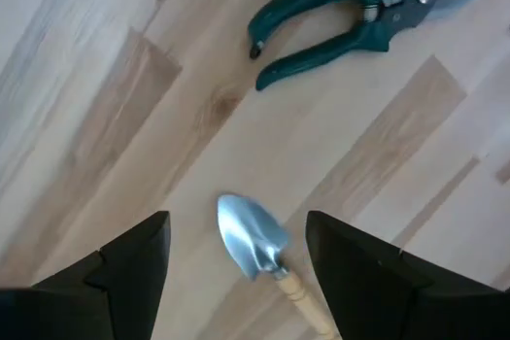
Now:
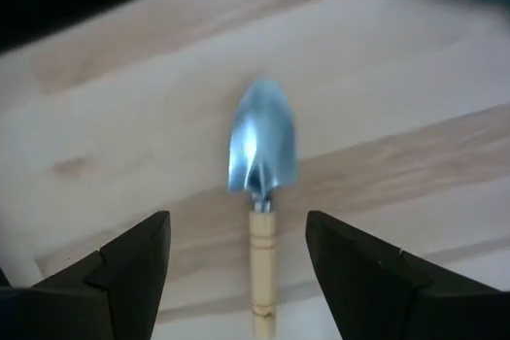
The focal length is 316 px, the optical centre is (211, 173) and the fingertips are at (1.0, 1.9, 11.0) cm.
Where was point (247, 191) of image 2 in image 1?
[263, 270]
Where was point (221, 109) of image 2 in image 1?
[207, 235]
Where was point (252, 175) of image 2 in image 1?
[258, 255]
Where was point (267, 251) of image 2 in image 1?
[304, 299]
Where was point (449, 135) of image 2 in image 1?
[372, 140]
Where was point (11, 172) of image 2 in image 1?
out of view
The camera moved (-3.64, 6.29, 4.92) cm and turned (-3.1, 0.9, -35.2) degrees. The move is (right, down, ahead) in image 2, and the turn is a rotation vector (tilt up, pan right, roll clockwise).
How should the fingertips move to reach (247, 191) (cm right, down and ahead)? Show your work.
Same point in image 1: (263, 270)
Lens distortion: small
Without the rotation = (263, 270) rotated by (3.1, -0.9, 35.2) degrees = (198, 263)
Shift in y = 263 - 191 = 72 px
Pixels from centre = 263 - 173 = 90 px
Depth = (focal length × move down - pixels from centre × move ahead) / shift = (316 × 6.29 - 90 × 4.92) / 72 = (1987.64 - 442.8) / 72 = 1544.84 / 72 = 21.5 cm
Right of the camera = (x - centre x) × depth / focal length = (247 - 211) × 21.5 / 316 = 2.4 cm
Down from the camera = (y - centre y) × depth / focal length = (191 - 173) × 21.5 / 316 = 1.2 cm
Offset = (right, down, depth) - fingertips = (2.4, 1.2, 21.5) - (1.0, 1.9, 11.0) = (1.4, -0.7, 10.5) cm
Between the fingers? no
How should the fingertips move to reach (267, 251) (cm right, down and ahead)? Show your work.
Same point in image 1: (304, 299)
Lens distortion: small
Without the rotation = (304, 299) rotated by (3.1, -0.9, 35.2) degrees = (215, 308)
Shift in y = 308 - 251 = 57 px
Pixels from centre = 308 - 173 = 135 px
Depth = (focal length × move down - pixels from centre × move ahead) / shift = (316 × 6.29 - 135 × 4.92) / 57 = (1987.64 - 664.2) / 57 = 1323.44 / 57 = 23.2 cm
Right of the camera = (x - centre x) × depth / focal length = (267 - 211) × 23.2 / 316 = 4.1 cm
Down from the camera = (y - centre y) × depth / focal length = (251 - 173) × 23.2 / 316 = 5.7 cm
Offset = (right, down, depth) - fingertips = (4.1, 5.7, 23.2) - (1.0, 1.9, 11.0) = (3.1, 3.8, 12.2) cm
Between the fingers? no
